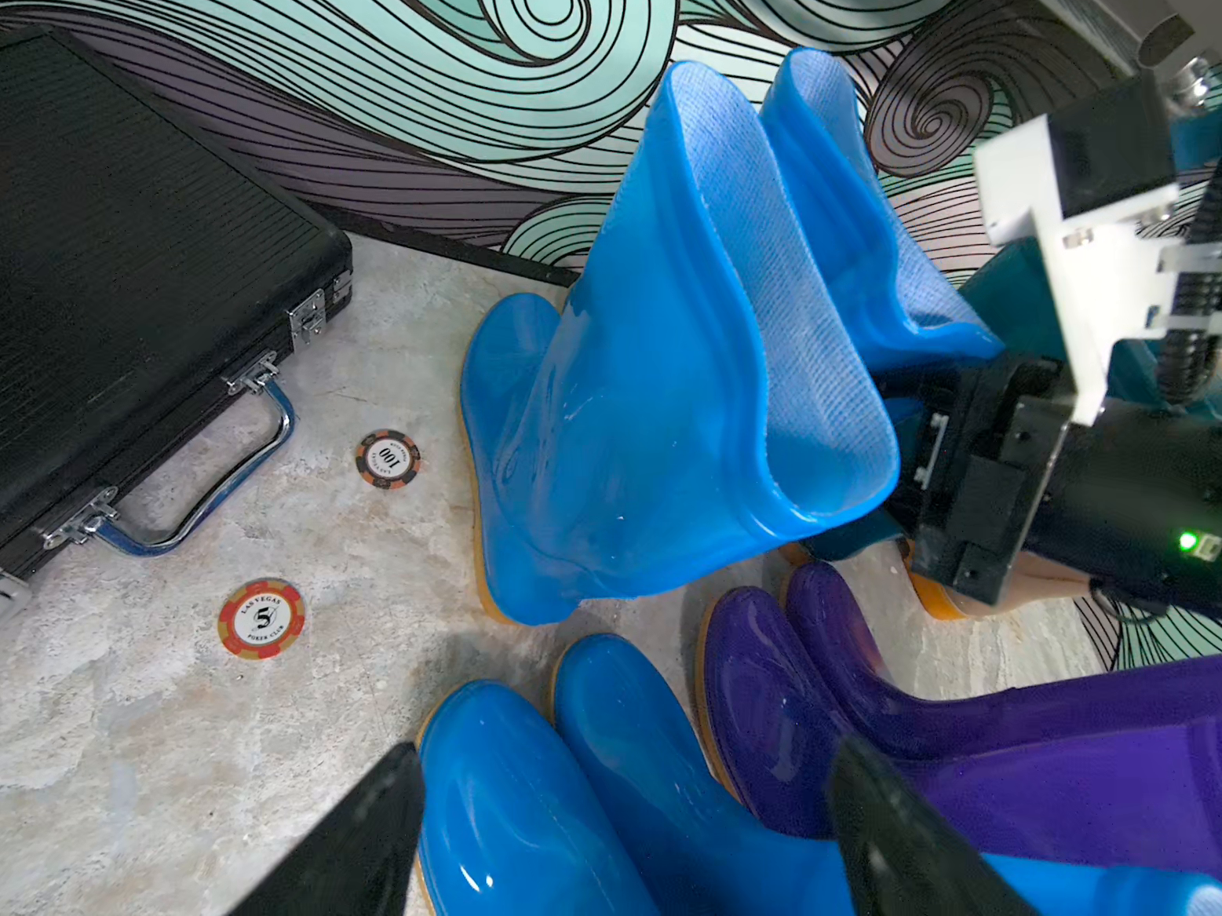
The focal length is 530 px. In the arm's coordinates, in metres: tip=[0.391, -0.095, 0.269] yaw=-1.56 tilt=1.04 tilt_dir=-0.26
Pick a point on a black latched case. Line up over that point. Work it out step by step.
Black latched case: at (102, 266)
Spot straight below the gripper: (452, 767)
Gap right in the picture ≈ -0.213 m
Gap up in the picture ≈ 0.212 m
Picture right, in the arm's axes = (cos(yaw), sin(yaw)) = (cos(-1.56), sin(-1.56)) = (0.011, -1.000)
Picture up, in the arm's axes = (-sin(yaw), cos(yaw)) = (1.000, 0.011)
Move = gap right × picture right + gap up × picture up = -0.213 × (0.011, -1.000) + 0.212 × (1.000, 0.011) = (0.210, 0.215) m
Target = tip + move = (0.391, -0.095) + (0.210, 0.215) = (0.601, 0.120) m
Distance to move = √(0.210² + 0.215²) = 0.301 m
Lined up before moving (within 0.02 m)? 0.301 ≥ 0.02, so no
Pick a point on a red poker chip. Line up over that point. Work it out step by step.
Red poker chip: at (259, 623)
Spot straight below the gripper: (452, 767)
Gap right in the picture ≈ -0.107 m
Gap up in the picture ≈ 0.065 m
Picture right, in the arm's axes = (cos(yaw), sin(yaw)) = (cos(-1.56), sin(-1.56)) = (0.011, -1.000)
Picture up, in the arm's axes = (-sin(yaw), cos(yaw)) = (1.000, 0.011)
Move = gap right × picture right + gap up × picture up = -0.107 × (0.011, -1.000) + 0.065 × (1.000, 0.011) = (0.064, 0.108) m
Target = tip + move = (0.391, -0.095) + (0.064, 0.108) = (0.455, 0.013) m
Distance to move = √(0.064² + 0.108²) = 0.126 m
Lined up before moving (within 0.02 m)? 0.126 ≥ 0.02, so no
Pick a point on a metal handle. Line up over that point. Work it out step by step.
Metal handle: at (264, 384)
Spot straight below the gripper: (452, 767)
Gap right in the picture ≈ -0.138 m
Gap up in the picture ≈ 0.190 m
Picture right, in the arm's axes = (cos(yaw), sin(yaw)) = (cos(-1.56), sin(-1.56)) = (0.011, -1.000)
Picture up, in the arm's axes = (-sin(yaw), cos(yaw)) = (1.000, 0.011)
Move = gap right × picture right + gap up × picture up = -0.138 × (0.011, -1.000) + 0.190 × (1.000, 0.011) = (0.188, 0.140) m
Target = tip + move = (0.391, -0.095) + (0.188, 0.140) = (0.579, 0.045) m
Distance to move = √(0.188² + 0.140²) = 0.234 m
Lined up before moving (within 0.02 m)? 0.234 ≥ 0.02, so no
